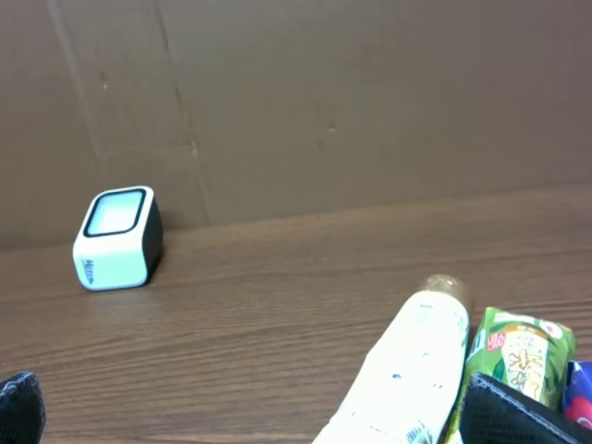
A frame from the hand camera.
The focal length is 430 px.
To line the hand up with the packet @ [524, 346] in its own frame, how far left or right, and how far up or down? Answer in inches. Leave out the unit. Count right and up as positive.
[6.7, -3.9]
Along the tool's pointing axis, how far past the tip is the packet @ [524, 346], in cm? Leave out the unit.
14.4
